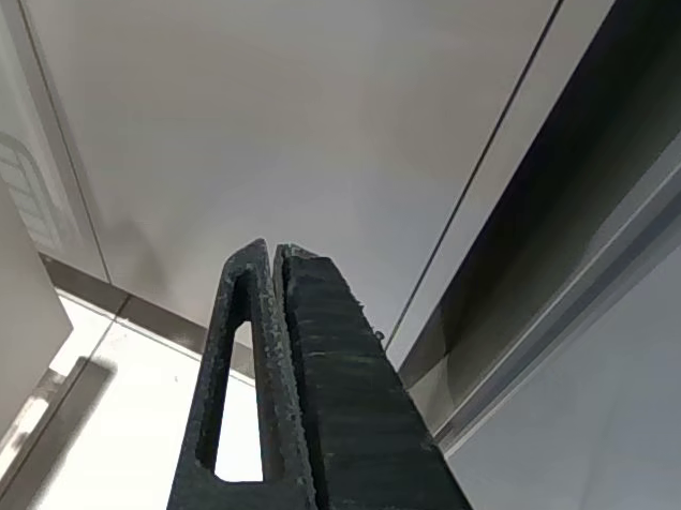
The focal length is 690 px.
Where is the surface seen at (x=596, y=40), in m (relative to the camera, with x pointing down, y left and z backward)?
(-0.098, -0.114, -0.343)

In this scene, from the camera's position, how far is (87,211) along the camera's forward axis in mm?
643

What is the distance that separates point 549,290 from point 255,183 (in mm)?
213

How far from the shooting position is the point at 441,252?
0.494 meters

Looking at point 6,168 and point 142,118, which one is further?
point 6,168

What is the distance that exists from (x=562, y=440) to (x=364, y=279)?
0.183 meters

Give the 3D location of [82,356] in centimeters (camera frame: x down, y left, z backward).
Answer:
(12.4, 31.7, -80.1)

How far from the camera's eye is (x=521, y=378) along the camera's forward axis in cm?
41.8

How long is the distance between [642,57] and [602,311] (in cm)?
11.5

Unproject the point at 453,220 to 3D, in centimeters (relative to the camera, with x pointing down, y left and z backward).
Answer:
(-2.2, -7.0, -46.4)

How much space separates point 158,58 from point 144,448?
49.3 cm

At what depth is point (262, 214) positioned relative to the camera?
52.8cm

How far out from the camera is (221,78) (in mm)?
426

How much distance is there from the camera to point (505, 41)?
0.346 metres

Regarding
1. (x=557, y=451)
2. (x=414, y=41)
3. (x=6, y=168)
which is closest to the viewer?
(x=414, y=41)

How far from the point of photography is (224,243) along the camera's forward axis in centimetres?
58.2

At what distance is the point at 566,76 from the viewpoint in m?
0.354

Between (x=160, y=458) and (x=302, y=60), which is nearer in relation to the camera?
(x=302, y=60)

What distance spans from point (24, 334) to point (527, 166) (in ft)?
1.560

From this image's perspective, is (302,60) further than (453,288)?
No

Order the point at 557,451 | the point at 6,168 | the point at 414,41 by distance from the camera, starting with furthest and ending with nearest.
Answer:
1. the point at 6,168
2. the point at 557,451
3. the point at 414,41

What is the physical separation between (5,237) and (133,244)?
0.464 feet

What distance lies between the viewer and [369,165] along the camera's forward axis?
17.36 inches
